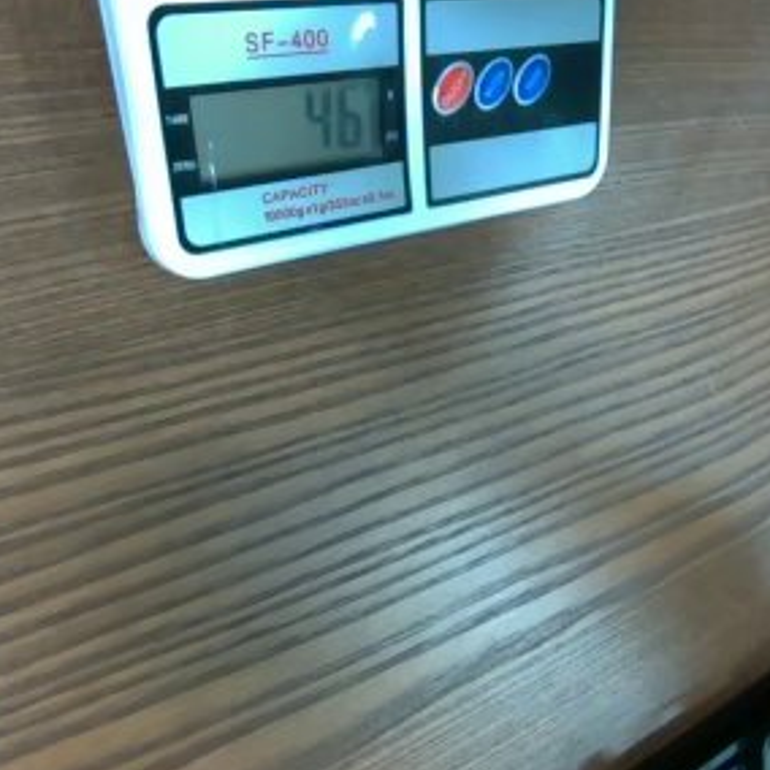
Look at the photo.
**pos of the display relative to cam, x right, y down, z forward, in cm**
(-3.2, -6.6, 21.2)

